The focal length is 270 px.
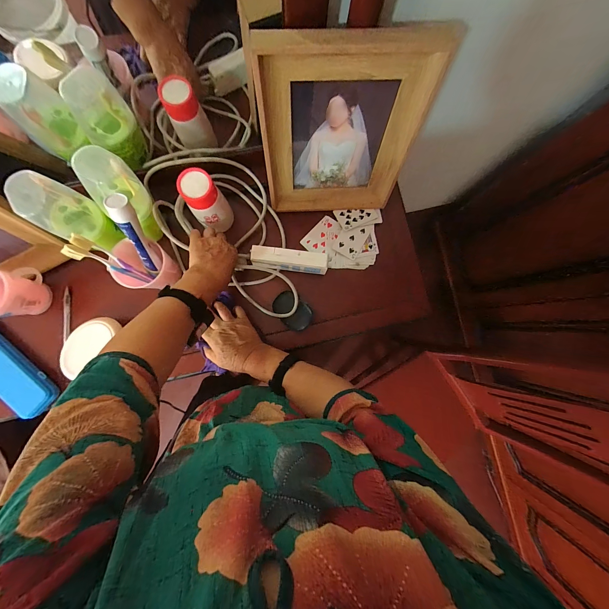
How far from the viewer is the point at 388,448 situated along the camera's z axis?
301 millimetres

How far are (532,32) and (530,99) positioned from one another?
0.552ft

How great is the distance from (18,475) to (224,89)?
27.85 inches

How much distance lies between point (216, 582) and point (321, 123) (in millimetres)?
535

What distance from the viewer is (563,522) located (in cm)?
89.9

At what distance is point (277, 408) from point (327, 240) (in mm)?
361

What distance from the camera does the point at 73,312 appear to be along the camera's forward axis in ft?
1.867

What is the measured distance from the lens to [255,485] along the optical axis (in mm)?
234

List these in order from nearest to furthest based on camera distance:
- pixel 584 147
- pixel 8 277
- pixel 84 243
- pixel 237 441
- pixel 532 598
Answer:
pixel 532 598 < pixel 237 441 < pixel 84 243 < pixel 8 277 < pixel 584 147

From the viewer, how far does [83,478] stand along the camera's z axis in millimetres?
213

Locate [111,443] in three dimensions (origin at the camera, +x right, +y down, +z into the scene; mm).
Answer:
(-172, 124, 241)

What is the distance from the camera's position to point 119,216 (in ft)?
1.272

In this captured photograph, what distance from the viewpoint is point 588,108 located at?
669 mm

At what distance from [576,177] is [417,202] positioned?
629 mm

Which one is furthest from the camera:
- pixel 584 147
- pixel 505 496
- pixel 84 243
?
pixel 505 496

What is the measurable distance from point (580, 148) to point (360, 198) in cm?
59.8

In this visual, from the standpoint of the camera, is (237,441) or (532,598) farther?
(237,441)

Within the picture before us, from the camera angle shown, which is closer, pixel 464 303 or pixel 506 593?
pixel 506 593

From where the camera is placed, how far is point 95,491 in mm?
211

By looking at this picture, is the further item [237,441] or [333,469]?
[237,441]

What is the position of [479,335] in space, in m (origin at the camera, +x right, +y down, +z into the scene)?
(0.738, 0.131, 1.140)

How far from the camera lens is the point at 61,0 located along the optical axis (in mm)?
1088

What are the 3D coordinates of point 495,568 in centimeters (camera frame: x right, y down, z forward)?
(13.5, 18.6, 19.1)
